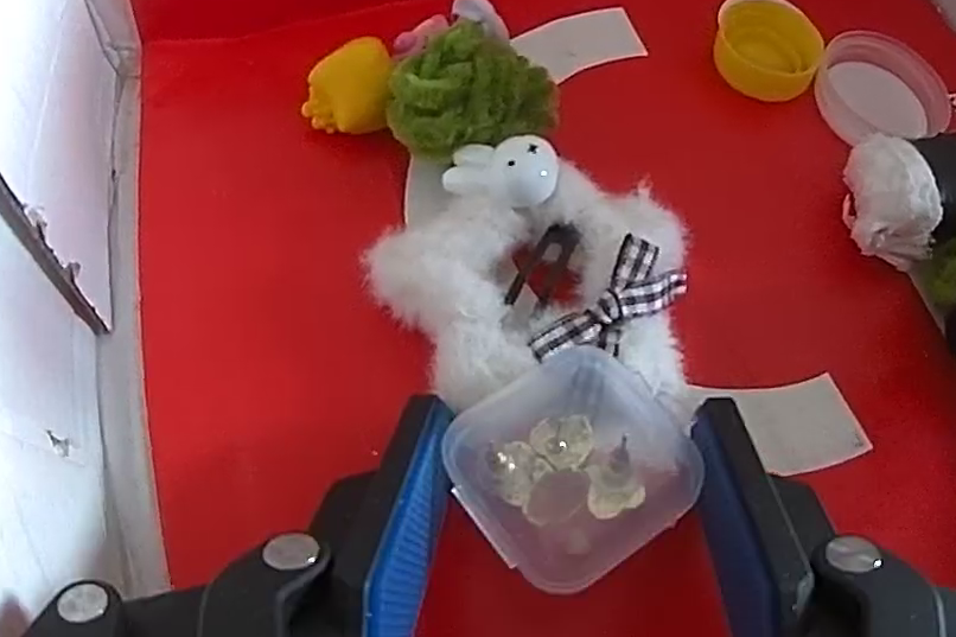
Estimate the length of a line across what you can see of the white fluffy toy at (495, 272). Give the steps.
True size ≈ 6.2 cm
Endpoints: (366, 266), (685, 281)
Size in pixels = √((685 − 366)² + (281 − 266)²) = 319 px
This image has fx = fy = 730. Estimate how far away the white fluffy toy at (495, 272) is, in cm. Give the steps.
Distance = focal length × true size / size in pixels = 730 × 6.2 / 319 = 14.2 cm
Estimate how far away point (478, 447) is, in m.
0.108
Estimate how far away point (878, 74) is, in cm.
20.1
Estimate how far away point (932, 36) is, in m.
0.221
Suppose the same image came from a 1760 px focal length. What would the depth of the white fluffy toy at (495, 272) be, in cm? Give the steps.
Distance = focal length × true size / size in pixels = 1760 × 6.2 / 319 = 34.2 cm
